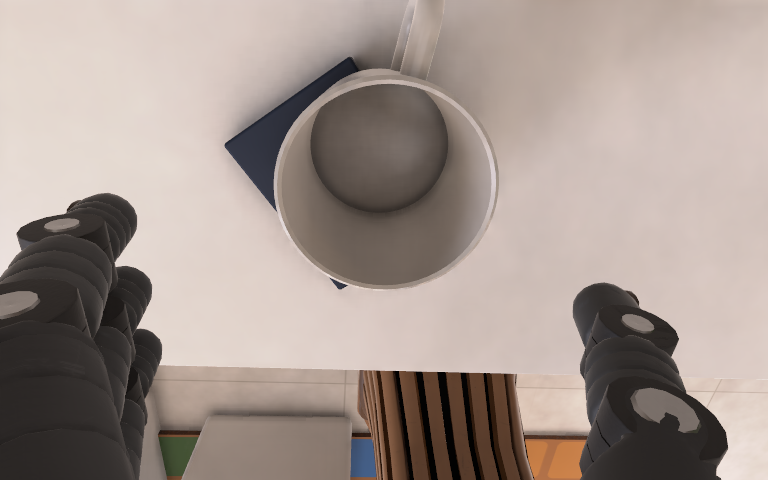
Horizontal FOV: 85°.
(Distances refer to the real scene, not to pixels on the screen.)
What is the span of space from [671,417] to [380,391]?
76.9 cm

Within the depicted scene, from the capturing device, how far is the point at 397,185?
255mm

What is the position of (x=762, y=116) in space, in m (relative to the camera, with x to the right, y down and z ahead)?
(0.246, -0.080, 0.274)

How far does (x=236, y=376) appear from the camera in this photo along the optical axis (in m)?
1.259

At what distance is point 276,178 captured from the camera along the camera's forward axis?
16.4 cm

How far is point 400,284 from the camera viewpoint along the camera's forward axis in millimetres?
187

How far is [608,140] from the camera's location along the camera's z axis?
0.906 ft

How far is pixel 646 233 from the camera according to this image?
0.306 metres

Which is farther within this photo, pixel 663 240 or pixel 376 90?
pixel 663 240

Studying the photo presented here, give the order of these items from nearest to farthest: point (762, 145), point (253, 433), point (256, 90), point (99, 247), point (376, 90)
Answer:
point (99, 247), point (376, 90), point (256, 90), point (762, 145), point (253, 433)

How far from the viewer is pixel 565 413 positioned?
54.59 inches

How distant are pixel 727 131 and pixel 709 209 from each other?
0.055 meters

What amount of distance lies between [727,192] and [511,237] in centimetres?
15.3

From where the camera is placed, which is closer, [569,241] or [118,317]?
[118,317]

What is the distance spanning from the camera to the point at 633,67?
0.846ft

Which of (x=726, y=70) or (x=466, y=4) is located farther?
(x=726, y=70)

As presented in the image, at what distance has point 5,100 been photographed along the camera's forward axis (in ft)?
0.819

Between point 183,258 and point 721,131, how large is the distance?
0.373 meters

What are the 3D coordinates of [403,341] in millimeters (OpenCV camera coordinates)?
(16, 81, 337)

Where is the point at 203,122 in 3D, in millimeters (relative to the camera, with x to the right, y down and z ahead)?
(-111, -72, 260)

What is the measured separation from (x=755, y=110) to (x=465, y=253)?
24.1cm

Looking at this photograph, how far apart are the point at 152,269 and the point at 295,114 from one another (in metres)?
0.159

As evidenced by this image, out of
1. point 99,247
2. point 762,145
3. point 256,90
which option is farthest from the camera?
point 762,145
